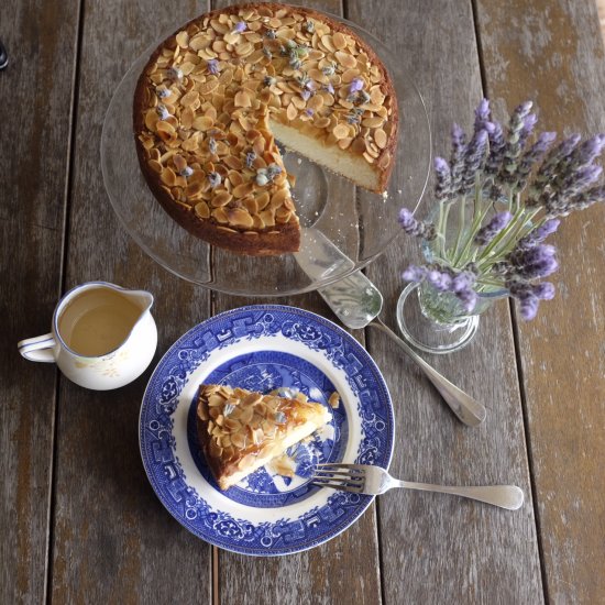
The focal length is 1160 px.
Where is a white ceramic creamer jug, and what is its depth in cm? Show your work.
Position in the image: (98, 336)
Edge pixels: (23, 355), (154, 321)
Size in pixels = √((154 − 23)² + (355 − 321)²) = 135 px
True size ≈ 10.7 cm
Depth = focal length × true size / size in pixels = 1160 × 10.7 / 135 = 91.9 cm
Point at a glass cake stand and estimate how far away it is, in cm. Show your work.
Position in the image: (312, 197)
Edge pixels: (114, 210), (421, 194)
Size in pixels = √((421 − 114)² + (210 − 194)²) = 307 px
True size ≈ 25.2 cm
Depth = focal length × true size / size in pixels = 1160 × 25.2 / 307 = 95.2 cm
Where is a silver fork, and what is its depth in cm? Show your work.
Position in the image: (384, 483)
Edge pixels: (316, 474), (523, 498)
Size in pixels = √((523 − 316)² + (498 − 474)²) = 208 px
True size ≈ 16.5 cm
Depth = focal length × true size / size in pixels = 1160 × 16.5 / 208 = 92.0 cm
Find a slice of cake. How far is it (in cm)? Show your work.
Position in the image: (251, 428)
Edge pixels: (199, 439), (329, 411)
Size in pixels = √((329 − 199)² + (439 − 411)²) = 133 px
True size ≈ 10.4 cm
Depth = focal length × true size / size in pixels = 1160 × 10.4 / 133 = 90.7 cm
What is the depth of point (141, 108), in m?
0.917
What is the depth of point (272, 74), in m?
0.922
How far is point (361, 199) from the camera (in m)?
0.967
